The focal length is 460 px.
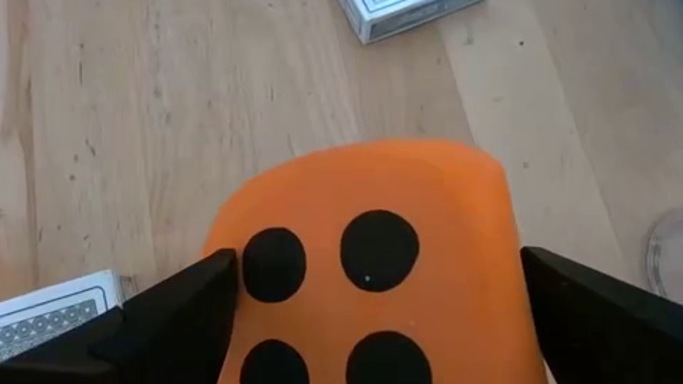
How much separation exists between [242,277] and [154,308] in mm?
31

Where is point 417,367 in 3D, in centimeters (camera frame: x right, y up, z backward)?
(1.4, -3.2, -8.4)

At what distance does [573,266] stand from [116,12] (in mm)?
214

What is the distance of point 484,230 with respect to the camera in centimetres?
8.6

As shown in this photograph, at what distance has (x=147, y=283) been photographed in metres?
0.18

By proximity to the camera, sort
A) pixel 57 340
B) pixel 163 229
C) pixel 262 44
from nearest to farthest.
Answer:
pixel 57 340, pixel 163 229, pixel 262 44

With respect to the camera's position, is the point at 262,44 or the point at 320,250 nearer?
the point at 320,250

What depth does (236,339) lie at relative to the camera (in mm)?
99

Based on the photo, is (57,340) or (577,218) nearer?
(57,340)

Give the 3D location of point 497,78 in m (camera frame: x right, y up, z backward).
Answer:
(0.070, 0.051, -0.206)

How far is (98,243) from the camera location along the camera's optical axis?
0.595 ft

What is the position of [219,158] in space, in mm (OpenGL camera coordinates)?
(-52, 14, -192)

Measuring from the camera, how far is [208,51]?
0.20m

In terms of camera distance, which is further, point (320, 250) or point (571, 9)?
point (571, 9)

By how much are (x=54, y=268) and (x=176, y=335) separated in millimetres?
138

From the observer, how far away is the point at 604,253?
0.616 feet

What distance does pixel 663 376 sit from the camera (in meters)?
0.07

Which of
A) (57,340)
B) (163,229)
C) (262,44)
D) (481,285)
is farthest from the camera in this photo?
(262,44)

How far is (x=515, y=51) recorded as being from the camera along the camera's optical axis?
210 millimetres

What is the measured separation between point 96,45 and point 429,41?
0.15 m

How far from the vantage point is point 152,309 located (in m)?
0.07

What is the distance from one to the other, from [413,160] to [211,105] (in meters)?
0.13

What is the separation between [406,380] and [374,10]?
0.504 ft
